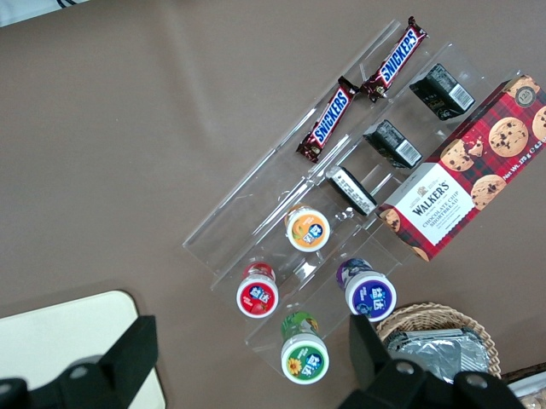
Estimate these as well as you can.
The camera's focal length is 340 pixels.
### the depth at the surface at (375, 59)? Give it in mm. Digits only.
558

### From the camera, how far is the surface at (283, 377)? Give it in mm. Digits only.
604

### What depth would a depth sensor at the camera report for the surface at (234, 185)? Give it in mm. Digits only.
573

### what is distance of the surface at (73, 210) to the camera
Give it in mm. Digits only.
564

### Give me the depth of the surface at (142, 87). Give it in mm. Digits only.
553

